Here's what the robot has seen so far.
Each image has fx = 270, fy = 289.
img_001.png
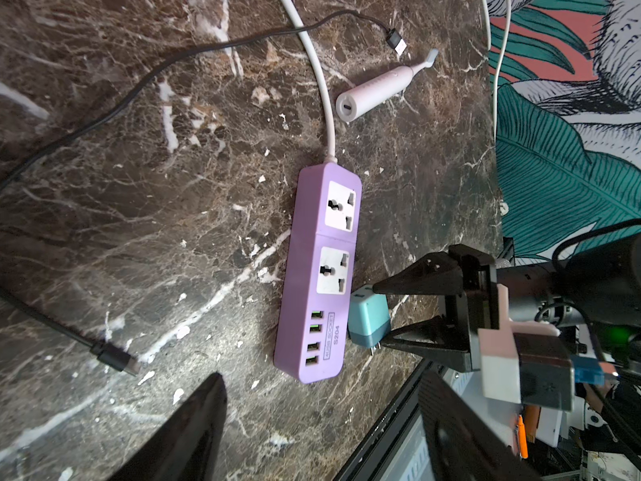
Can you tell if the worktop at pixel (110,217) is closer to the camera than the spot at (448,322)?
yes

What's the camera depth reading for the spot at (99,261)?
around 0.143 m

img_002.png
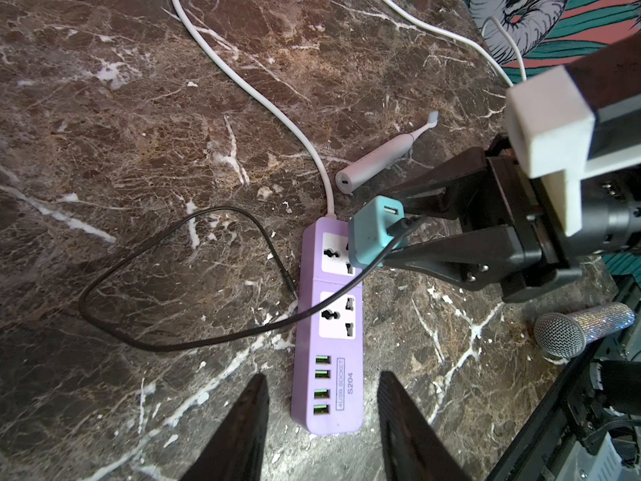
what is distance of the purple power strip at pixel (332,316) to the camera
around 0.222 m

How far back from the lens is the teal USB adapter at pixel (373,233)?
around 0.191 m

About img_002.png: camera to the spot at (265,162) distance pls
around 0.271 m

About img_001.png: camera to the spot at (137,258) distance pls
around 0.155 m

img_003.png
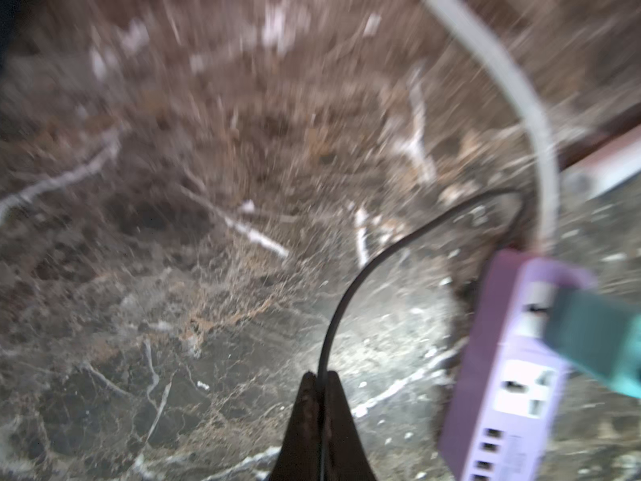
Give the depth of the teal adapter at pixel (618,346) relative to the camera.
around 0.130 m

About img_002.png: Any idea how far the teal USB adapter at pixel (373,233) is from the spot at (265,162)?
around 0.141 m

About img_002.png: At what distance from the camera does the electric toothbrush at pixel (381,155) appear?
around 0.314 m

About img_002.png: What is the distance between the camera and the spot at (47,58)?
around 0.213 m

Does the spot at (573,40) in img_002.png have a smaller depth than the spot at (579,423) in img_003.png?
no

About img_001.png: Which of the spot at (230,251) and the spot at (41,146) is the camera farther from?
the spot at (230,251)

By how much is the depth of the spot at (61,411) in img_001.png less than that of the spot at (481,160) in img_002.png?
0.042 m

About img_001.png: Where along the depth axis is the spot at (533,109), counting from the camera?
around 0.610 m

